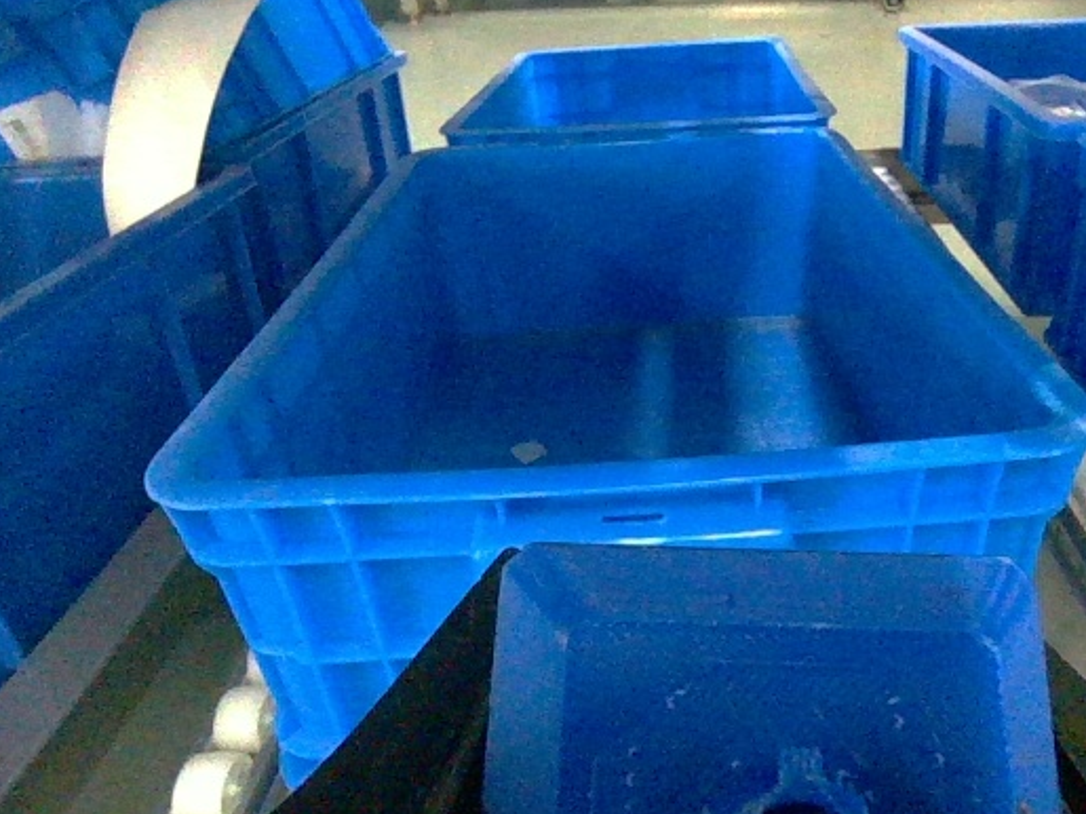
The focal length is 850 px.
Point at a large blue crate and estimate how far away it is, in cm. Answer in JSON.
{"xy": [675, 317], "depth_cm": 71.0}
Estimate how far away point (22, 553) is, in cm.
41.4
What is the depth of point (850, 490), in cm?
27.7
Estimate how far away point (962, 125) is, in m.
0.849
